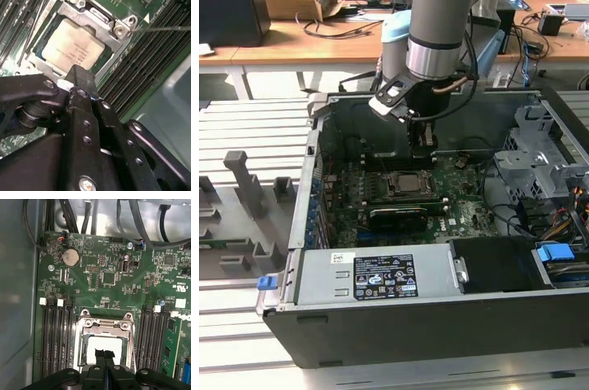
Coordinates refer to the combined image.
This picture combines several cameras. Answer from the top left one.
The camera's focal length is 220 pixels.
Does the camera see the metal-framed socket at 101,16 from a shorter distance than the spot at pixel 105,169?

no

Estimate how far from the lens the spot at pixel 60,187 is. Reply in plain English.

Somewhere near 6.5 centimeters.

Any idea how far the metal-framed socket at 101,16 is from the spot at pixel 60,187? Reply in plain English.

My estimate is 14.5 centimeters.

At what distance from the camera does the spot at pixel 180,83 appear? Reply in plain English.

Around 21.2 centimeters.

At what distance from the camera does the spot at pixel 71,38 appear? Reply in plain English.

18.4 centimeters or so.

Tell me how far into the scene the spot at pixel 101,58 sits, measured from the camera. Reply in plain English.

The spot at pixel 101,58 sits about 19.7 centimeters away.

